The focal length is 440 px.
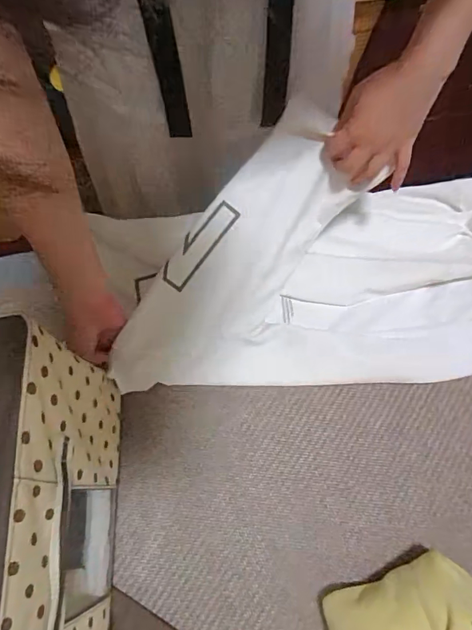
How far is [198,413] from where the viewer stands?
0.57 m

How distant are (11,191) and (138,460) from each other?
34.3 centimetres

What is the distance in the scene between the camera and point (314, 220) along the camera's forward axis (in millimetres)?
568

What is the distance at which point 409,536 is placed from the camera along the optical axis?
520 millimetres

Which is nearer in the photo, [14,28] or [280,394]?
[14,28]

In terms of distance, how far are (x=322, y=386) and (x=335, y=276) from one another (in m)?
0.16

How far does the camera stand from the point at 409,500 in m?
0.54

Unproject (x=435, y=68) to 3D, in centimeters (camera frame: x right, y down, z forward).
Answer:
(18.9, -23.1, 43.4)

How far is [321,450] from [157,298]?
0.29 m

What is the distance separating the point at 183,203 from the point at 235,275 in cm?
22.2

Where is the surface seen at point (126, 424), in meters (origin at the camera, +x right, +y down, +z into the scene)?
(-0.142, 0.143, 0.553)

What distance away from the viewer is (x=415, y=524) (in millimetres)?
526

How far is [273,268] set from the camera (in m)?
0.57

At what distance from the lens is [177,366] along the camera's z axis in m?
0.56

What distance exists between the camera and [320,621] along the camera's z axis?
1.598 ft

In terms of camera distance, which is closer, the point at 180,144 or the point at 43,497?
the point at 43,497

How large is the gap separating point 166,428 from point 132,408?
0.172ft

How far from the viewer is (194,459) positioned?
0.55 meters

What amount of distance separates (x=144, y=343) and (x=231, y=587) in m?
0.32

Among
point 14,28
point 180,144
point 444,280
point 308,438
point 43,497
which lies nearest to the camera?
point 43,497

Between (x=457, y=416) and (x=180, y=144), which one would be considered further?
(x=180, y=144)

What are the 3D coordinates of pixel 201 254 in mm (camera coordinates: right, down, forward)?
(-43, -73, 554)

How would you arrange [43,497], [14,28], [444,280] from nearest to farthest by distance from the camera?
[43,497], [14,28], [444,280]
